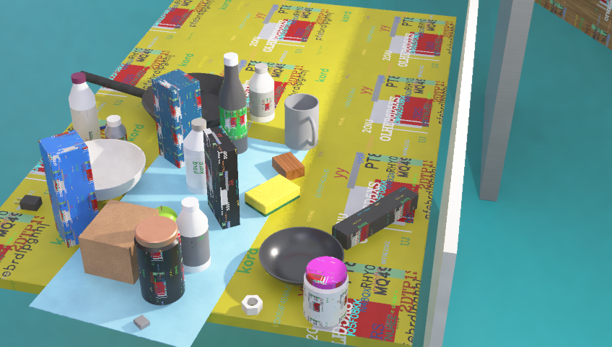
Which is nearer to us in this shot, the spot at pixel (x=526, y=319) or the spot at pixel (x=115, y=172)? Reply in plain English.
=> In this photo, of the spot at pixel (x=526, y=319) and the spot at pixel (x=115, y=172), the one closer to the camera is the spot at pixel (x=115, y=172).
Assess if the spot at pixel (x=414, y=200) is at a larger distance from the camera than the spot at pixel (x=59, y=20). Reply YES or NO.
=> NO
What's the camera depth reading for the box near (x=374, y=217)? Round it. Reply in plain English.
=> In camera coordinates, the box near (x=374, y=217) has a depth of 1.6 m.
What's the distance from my viewpoint to the bottle near (x=84, y=108)? Round it. Reply in plain English.
=> Relative to the camera, the bottle near (x=84, y=108) sits at a depth of 1.8 m.
Does the spot at pixel (x=356, y=155) lie farther from the camera than the spot at pixel (x=167, y=301)? Reply YES or NO.
=> YES
Tell me the distance from the viewpoint to the spot at pixel (x=47, y=38). Round it. Reply in plain English.
=> Looking through the camera, the spot at pixel (x=47, y=38) is about 4.0 m away.
If you measured straight from the spot at pixel (x=414, y=200) to the spot at pixel (x=167, y=301) with a ruler, what would you get? Round it. Reply in plain English.
=> A string stretched from the spot at pixel (x=414, y=200) to the spot at pixel (x=167, y=301) would measure 0.5 m.
The box near (x=374, y=217) from the bottle near (x=84, y=108), distance? Round it. Reply in plain English.
=> The 3D distance between the box near (x=374, y=217) and the bottle near (x=84, y=108) comes to 0.7 m.
